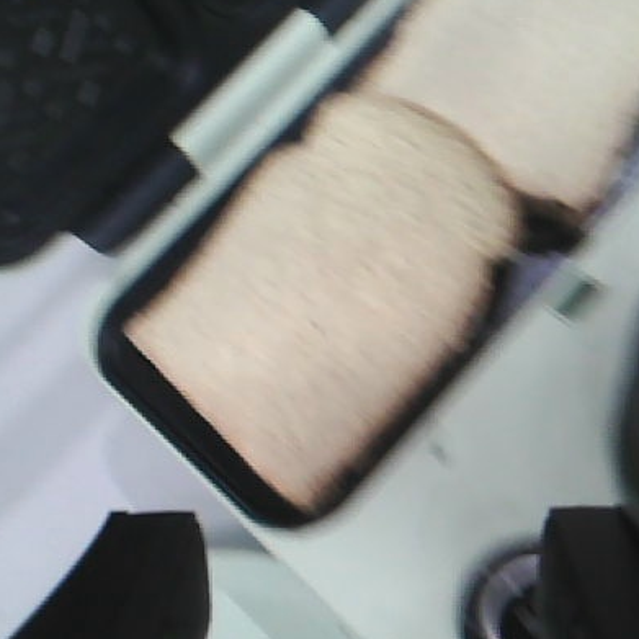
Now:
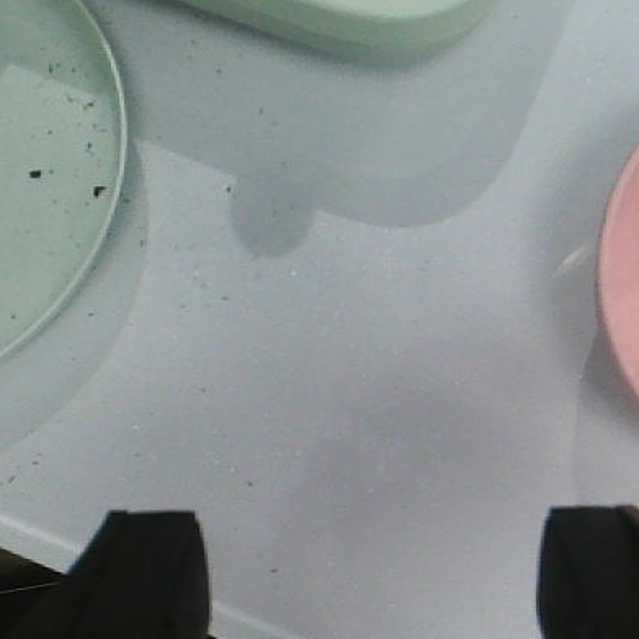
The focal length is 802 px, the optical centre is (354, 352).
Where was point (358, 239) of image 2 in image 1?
out of view
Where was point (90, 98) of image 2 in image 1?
out of view
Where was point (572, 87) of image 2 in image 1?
out of view
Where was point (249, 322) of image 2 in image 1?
out of view
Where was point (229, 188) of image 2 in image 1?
out of view
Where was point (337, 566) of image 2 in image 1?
out of view
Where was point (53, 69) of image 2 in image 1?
out of view
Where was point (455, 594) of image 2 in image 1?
out of view
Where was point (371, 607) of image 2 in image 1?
out of view
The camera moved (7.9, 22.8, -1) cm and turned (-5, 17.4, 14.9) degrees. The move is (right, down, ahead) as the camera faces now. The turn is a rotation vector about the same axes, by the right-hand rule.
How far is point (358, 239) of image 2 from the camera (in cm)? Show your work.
In image 1: out of view, so can't triangulate
Depth by eye ≈ 29.2 cm
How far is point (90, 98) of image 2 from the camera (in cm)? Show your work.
In image 1: out of view, so can't triangulate
Depth by eye ≈ 30.0 cm
